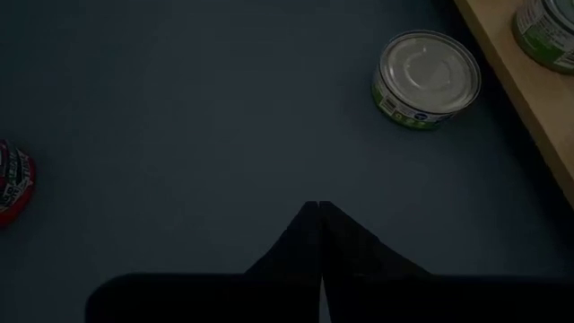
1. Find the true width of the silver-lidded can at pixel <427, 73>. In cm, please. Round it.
About 8 cm
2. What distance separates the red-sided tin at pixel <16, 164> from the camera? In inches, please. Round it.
About 9 in
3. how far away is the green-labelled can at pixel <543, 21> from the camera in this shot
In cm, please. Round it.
About 22 cm
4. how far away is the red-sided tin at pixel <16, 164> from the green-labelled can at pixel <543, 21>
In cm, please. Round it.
About 42 cm
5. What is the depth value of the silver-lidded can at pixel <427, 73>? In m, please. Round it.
About 0.24 m
